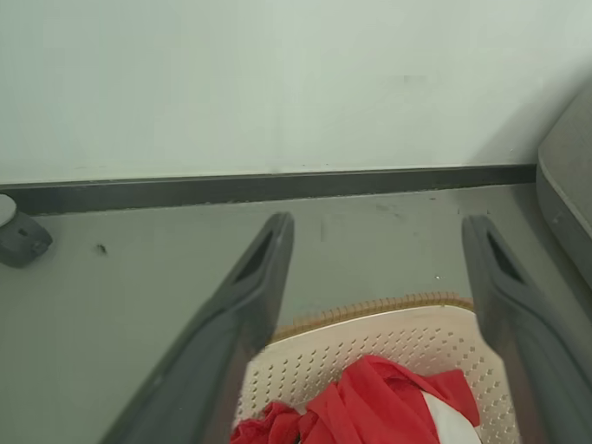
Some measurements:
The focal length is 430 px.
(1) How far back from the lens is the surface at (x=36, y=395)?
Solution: approx. 44 centimetres
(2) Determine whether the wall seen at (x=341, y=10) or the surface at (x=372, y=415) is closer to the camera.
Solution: the surface at (x=372, y=415)
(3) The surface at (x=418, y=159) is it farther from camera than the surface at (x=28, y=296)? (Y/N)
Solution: Y
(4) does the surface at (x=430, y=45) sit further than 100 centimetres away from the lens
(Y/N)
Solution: N
